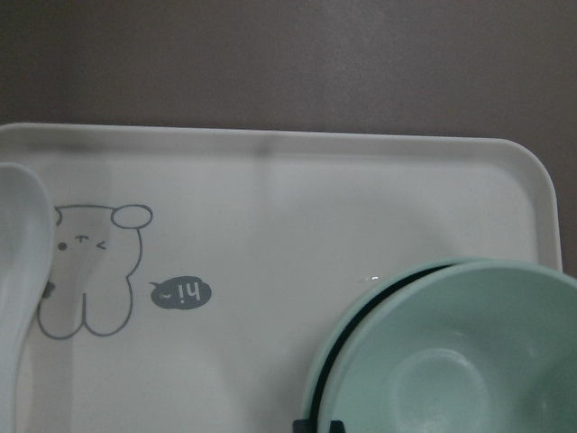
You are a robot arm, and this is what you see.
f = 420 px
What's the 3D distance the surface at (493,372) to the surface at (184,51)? around 0.221 meters
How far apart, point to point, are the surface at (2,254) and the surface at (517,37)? around 0.307 meters
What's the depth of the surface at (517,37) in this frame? around 0.257 meters
